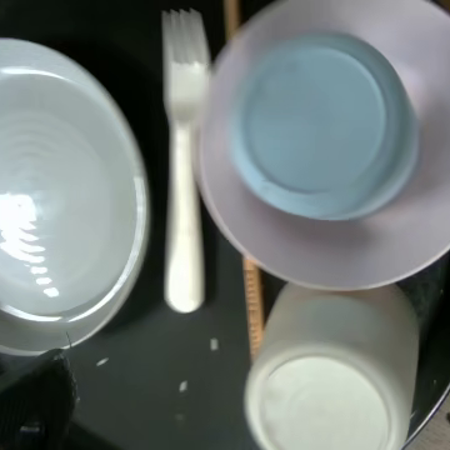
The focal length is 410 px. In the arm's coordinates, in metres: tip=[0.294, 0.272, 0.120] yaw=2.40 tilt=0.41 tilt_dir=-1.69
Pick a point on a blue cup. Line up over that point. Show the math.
Blue cup: pixel (325, 119)
Spot straight below the gripper: (308, 295)
Error right in the picture ≈ 0.009 m
Error up in the picture ≈ 0.065 m
Picture right, in the arm's axes = (cos(yaw), sin(yaw)) = (cos(2.40), sin(2.40)) = (-0.737, 0.675)
Picture up, in the arm's axes = (-sin(yaw), cos(yaw)) = (-0.675, -0.737)
Move = error right × picture right + error up × picture up = 0.009 × (-0.737, 0.675) + 0.065 × (-0.675, -0.737) = (-0.051, -0.042) m
Target = tip + move = (0.294, 0.272) + (-0.051, -0.042) = (0.243, 0.230) m
Distance to move = √((-0.051)² + (-0.042)²) = 0.066 m
Lined up already (within 0.02 m)? 0.066 ≥ 0.02, so no
